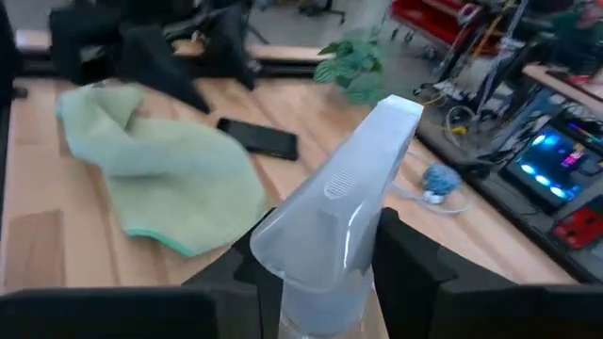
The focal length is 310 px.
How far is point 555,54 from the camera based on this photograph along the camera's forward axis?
237.0 cm

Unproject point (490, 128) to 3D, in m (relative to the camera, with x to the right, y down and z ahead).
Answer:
(1.953, -0.425, 3.125)

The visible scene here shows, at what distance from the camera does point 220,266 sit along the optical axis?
0.204 feet

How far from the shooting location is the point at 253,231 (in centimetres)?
8.2

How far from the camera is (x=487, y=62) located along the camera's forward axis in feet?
11.045

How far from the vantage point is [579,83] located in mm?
2100

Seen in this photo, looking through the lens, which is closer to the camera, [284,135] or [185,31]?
[185,31]

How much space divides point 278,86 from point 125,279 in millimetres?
548

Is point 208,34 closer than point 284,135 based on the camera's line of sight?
Yes

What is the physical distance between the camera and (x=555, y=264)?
20.66 inches

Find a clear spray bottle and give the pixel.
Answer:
(353, 207)

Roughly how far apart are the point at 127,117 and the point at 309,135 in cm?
32.1

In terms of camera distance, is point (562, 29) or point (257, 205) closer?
point (257, 205)

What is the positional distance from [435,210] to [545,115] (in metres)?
2.628

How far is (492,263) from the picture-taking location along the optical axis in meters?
0.482

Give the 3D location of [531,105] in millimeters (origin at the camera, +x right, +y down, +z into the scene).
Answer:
(1931, -534, 2525)

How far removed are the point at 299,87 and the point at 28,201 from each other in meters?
0.577

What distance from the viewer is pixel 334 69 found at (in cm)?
72.5
